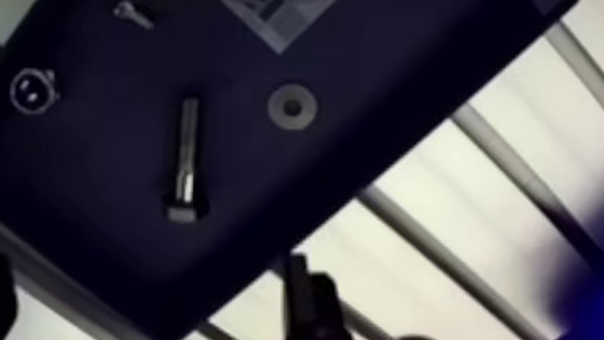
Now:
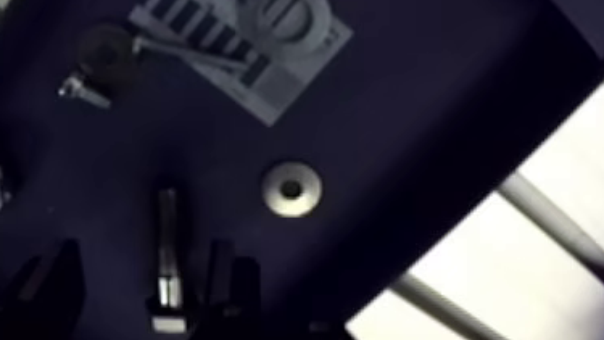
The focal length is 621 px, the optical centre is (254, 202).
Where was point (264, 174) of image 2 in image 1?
[271, 93]
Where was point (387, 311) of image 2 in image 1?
[363, 227]
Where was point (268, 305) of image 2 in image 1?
[263, 209]
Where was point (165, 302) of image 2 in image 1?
[179, 196]
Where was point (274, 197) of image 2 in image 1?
[278, 113]
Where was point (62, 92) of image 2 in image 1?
[116, 12]
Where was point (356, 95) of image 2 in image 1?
[349, 35]
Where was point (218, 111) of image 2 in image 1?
[239, 39]
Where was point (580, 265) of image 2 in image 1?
[530, 202]
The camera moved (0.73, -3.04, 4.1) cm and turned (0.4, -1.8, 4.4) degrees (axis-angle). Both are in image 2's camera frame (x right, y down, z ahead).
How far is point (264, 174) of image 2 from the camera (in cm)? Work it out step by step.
In image 1: (271, 93)
Lens distortion: small
Without the rotation = (271, 93) rotated by (-0.4, 1.8, -4.4) degrees = (282, 96)
Disparity in y = 96 - 174 = -78 px
Pixels from centre = 96 - 202 = -106 px
Depth = (focal length × move down - pixels from centre × move ahead) / disparity = (621 × (-3.04) - (-106) × 4.1) / (-78) = (-1887.84 - (-434.6)) / (-78) = -1453.24 / (-78) = 18.6 cm
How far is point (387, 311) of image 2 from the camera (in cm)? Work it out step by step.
In image 1: (363, 227)
Lens distortion: small
Without the rotation = (363, 227) rotated by (-0.4, 1.8, -4.4) degrees = (385, 222)
Disparity in y = 222 - 311 = -89 px
Pixels from centre = 222 - 202 = 20 px
Depth = (focal length × move down - pixels from centre × move ahead) / disparity = (621 × (-3.04) - 20 × 4.1) / (-89) = (-1887.84 - 82) / (-89) = -1969.84 / (-89) = 22.1 cm
